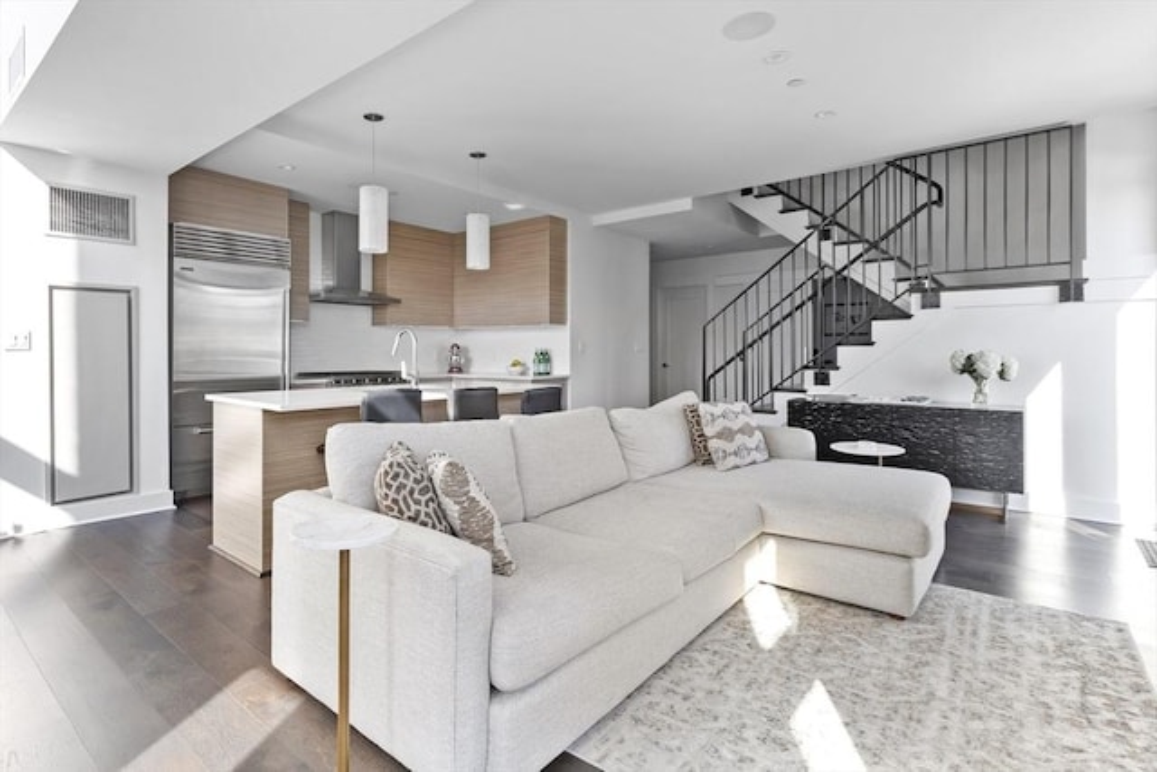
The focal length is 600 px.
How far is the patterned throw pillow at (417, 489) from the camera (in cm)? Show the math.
Edges: (401, 441), (437, 531)
Actual size: about 30.5 cm
Size in pixels = sqrt((437 - 401)^2 + (531 - 441)^2) = 97 px
Distance = focal length * actual size / size in pixels = 600 * 30.5 / 97 = 188.7 cm
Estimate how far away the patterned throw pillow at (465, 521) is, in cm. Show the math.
Edges: (437, 450), (500, 575)
Actual size: about 43.9 cm
Size in pixels = sqrt((500 - 437)^2 + (575 - 450)^2) = 140 px
Distance = focal length * actual size / size in pixels = 600 * 43.9 / 140 = 188.1 cm
